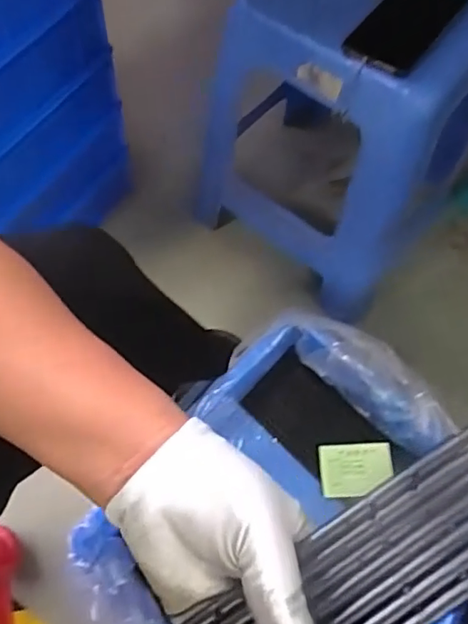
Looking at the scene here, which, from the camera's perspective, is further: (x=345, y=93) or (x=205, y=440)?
(x=345, y=93)

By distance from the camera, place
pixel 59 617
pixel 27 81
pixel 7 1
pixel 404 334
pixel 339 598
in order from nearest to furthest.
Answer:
pixel 339 598
pixel 7 1
pixel 27 81
pixel 59 617
pixel 404 334

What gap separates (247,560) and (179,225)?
31.90 inches

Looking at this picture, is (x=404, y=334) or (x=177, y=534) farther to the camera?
(x=404, y=334)

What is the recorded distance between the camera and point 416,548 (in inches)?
10.05

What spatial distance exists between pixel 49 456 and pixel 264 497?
0.111 meters

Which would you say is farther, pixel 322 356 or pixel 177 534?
pixel 322 356

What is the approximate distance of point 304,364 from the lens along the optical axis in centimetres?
77.4

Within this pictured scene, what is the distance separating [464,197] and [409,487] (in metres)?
0.814

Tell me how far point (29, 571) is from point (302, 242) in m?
0.575

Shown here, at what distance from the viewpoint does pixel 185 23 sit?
1.088 m

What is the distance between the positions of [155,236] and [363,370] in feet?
1.703

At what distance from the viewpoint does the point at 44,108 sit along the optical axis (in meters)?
0.635

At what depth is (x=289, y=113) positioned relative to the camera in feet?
3.467

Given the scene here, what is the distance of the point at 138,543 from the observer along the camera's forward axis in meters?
0.272

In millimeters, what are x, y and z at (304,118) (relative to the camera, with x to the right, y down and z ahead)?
(147, -410, 1053)

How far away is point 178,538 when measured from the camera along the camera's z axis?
265 millimetres

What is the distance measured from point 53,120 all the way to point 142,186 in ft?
1.503

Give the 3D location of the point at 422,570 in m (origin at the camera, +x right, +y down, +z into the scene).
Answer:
(0.082, 0.110, 0.251)

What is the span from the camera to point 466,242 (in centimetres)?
95.2

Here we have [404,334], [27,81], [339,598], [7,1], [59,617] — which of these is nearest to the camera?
[339,598]

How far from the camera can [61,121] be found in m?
0.674

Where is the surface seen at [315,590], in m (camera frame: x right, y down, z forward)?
(0.037, 0.124, 0.263)
